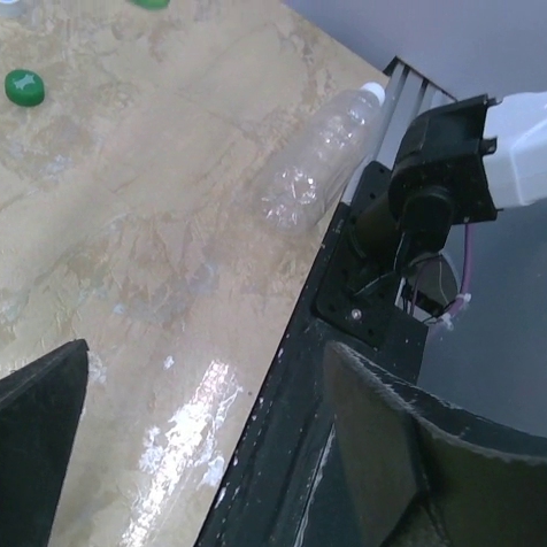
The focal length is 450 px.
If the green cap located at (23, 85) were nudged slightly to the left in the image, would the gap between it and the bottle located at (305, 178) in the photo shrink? no
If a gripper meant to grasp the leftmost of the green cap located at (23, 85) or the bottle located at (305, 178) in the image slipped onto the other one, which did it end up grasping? the bottle
